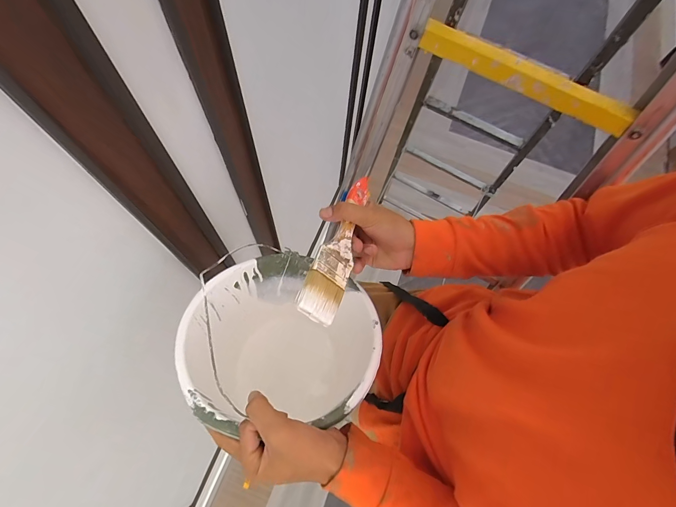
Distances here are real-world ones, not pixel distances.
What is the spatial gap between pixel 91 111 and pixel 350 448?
0.45m

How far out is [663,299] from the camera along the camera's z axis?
0.19m

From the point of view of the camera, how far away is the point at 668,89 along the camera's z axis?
0.33 metres

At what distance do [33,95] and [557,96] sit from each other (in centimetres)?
52.5

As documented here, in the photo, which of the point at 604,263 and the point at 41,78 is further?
the point at 41,78

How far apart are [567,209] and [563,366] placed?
26.7 centimetres

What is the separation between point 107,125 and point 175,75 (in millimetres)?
126

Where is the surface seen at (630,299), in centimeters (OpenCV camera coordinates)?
(18.4, 2.9, 20.9)

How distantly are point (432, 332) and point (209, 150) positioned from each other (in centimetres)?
48.5

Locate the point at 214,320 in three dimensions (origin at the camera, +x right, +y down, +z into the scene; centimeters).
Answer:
(-17.7, 9.6, 47.8)

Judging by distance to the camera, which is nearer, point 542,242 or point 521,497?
point 521,497

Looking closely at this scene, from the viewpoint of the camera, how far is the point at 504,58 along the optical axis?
1.230 ft

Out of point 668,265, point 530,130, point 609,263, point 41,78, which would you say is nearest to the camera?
point 668,265

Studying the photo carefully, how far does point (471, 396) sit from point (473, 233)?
0.19 m

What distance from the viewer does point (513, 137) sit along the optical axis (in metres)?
1.07

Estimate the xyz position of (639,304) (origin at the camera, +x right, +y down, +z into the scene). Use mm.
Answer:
(185, 31, 203)

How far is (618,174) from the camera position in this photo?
1.299 ft

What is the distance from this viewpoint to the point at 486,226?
40.5cm

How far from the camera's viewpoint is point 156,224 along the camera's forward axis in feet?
1.71

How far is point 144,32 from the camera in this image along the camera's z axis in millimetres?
382

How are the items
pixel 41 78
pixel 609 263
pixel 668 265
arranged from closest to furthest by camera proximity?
pixel 668 265, pixel 609 263, pixel 41 78

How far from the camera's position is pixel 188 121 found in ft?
1.67

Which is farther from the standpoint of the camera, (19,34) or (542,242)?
(542,242)
